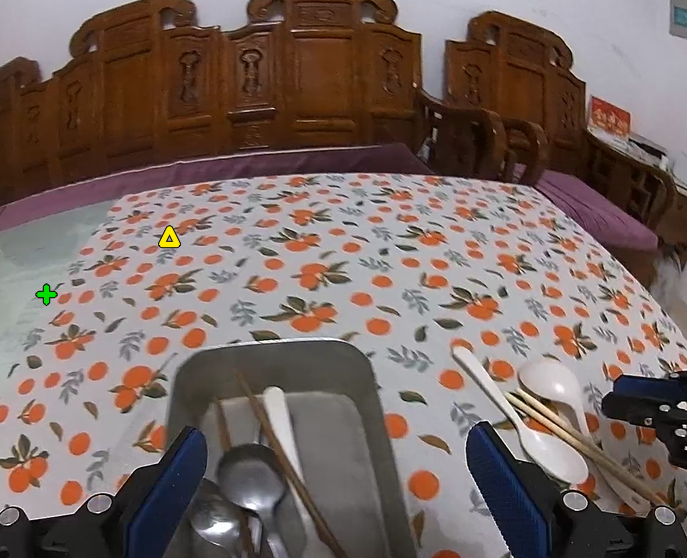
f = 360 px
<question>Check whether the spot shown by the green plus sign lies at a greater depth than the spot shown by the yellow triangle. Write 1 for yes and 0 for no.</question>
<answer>0</answer>
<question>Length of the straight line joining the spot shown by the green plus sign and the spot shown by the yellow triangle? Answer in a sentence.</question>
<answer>Between the spot shown by the green plus sign and the spot shown by the yellow triangle, the distance is 18.9 cm.</answer>
